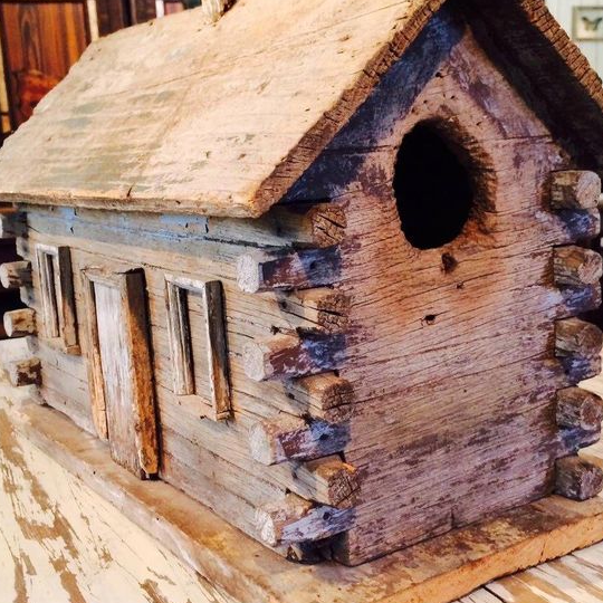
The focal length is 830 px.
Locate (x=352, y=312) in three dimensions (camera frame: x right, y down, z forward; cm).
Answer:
(6, 1, 105)

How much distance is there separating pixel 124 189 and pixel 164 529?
51 centimetres

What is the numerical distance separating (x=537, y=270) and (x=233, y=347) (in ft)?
1.52

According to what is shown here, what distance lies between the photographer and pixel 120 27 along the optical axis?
4.56m

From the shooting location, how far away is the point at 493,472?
4.00ft

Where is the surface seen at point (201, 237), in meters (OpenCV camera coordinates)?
(-0.14, -0.09, 1.18)

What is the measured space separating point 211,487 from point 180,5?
398cm

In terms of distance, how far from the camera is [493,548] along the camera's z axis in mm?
1115

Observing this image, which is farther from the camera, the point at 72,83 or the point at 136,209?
the point at 72,83

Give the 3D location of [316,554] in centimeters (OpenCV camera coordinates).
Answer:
(2, 34, 113)

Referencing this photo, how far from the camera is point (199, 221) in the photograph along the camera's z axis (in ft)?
3.85

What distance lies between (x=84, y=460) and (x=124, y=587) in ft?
1.45

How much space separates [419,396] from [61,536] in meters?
0.62

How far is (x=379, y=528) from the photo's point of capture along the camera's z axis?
1.12 metres

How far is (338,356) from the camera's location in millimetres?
1049

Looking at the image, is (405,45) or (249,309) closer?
(405,45)

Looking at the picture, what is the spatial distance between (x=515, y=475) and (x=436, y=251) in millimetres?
378

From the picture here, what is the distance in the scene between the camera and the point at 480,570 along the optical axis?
1093 millimetres

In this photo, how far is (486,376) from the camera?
1.20 m

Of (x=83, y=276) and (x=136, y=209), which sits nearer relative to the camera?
(x=136, y=209)

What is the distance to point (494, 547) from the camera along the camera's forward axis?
1118mm

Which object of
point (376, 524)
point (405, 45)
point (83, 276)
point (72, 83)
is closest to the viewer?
point (405, 45)

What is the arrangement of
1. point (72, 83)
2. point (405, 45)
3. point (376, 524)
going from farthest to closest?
point (72, 83) > point (376, 524) > point (405, 45)
